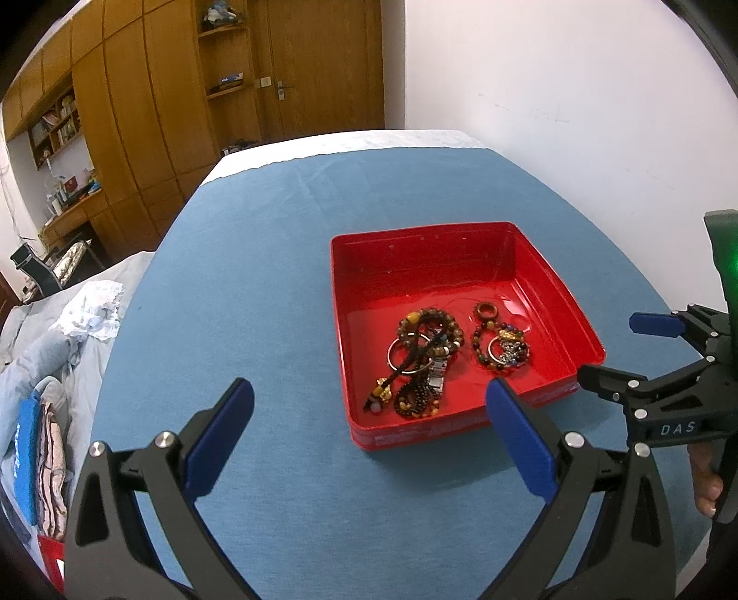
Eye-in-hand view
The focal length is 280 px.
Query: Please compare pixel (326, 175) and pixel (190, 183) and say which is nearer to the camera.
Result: pixel (326, 175)
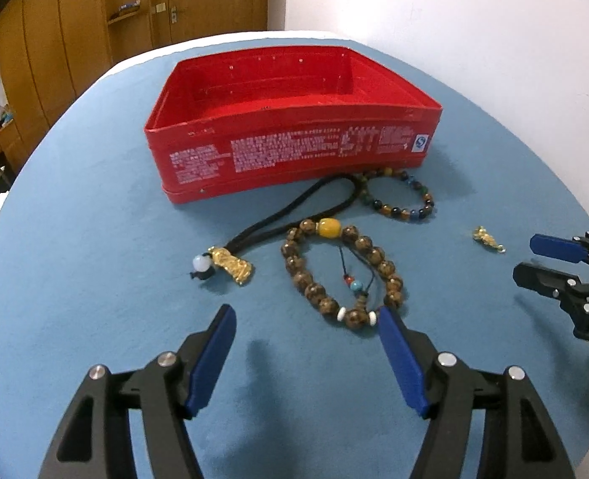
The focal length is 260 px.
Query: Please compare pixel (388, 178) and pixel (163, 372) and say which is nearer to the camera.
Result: pixel (163, 372)
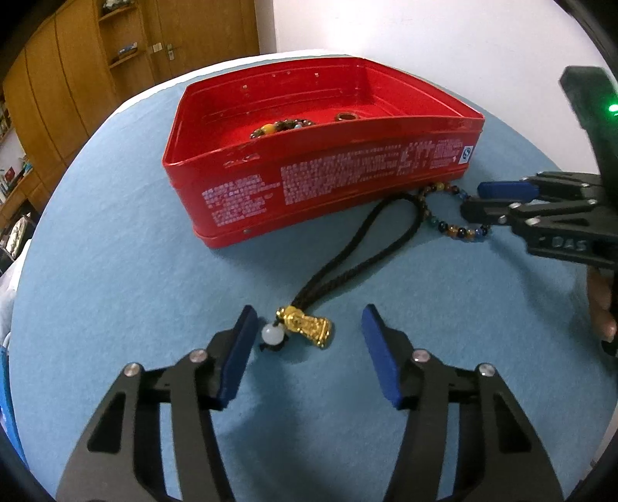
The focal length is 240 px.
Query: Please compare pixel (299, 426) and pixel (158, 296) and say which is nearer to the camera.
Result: pixel (299, 426)
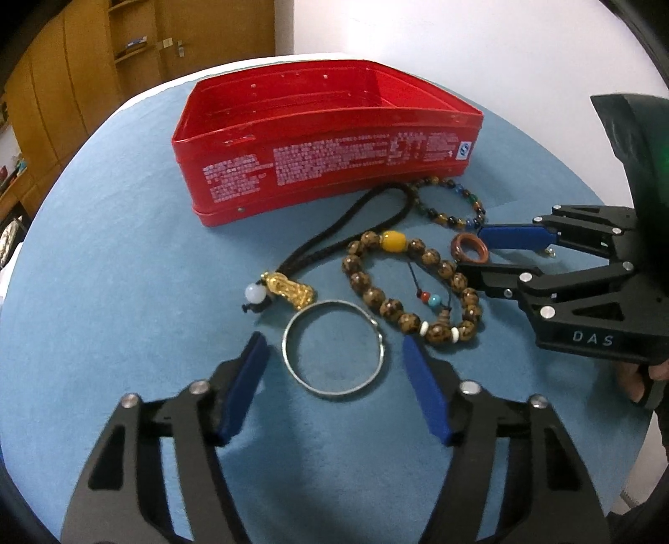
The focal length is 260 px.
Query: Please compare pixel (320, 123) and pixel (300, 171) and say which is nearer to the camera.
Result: pixel (320, 123)
